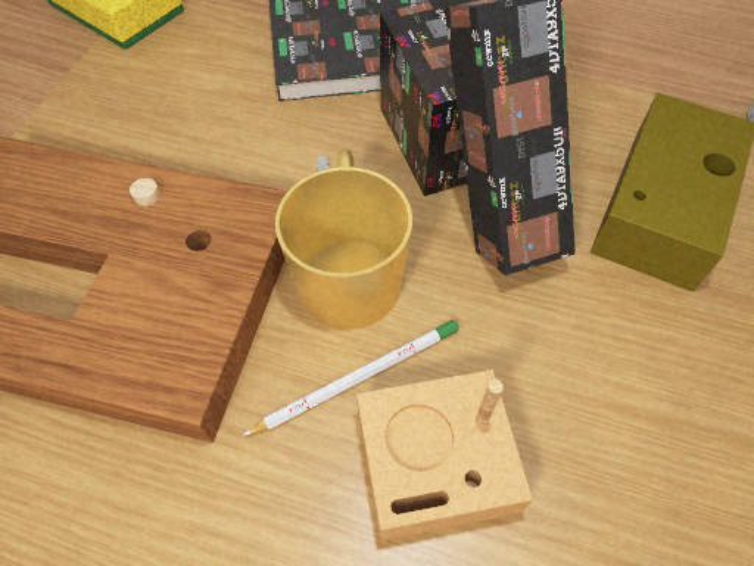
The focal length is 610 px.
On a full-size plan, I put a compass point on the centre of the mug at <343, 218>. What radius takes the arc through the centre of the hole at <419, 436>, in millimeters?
Around 113 millimetres

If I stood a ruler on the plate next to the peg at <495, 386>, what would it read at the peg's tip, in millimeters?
Around 45 millimetres

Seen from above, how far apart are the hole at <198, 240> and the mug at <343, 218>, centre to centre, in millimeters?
Around 89 millimetres

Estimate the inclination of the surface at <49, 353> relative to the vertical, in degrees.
Around 90°

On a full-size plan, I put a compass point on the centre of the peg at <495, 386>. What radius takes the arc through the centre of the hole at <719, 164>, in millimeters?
Around 224 millimetres

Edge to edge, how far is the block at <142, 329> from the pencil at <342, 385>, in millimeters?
Around 16 millimetres

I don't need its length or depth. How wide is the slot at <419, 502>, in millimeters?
Around 6 millimetres

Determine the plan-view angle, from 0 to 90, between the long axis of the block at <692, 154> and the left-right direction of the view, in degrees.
Around 63°

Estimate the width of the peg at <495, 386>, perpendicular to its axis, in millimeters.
Around 6 millimetres

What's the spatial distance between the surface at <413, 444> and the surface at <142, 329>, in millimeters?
Around 158 millimetres

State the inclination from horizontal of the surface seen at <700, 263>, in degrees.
Around 90°

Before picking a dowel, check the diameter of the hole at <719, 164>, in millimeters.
Around 19 millimetres

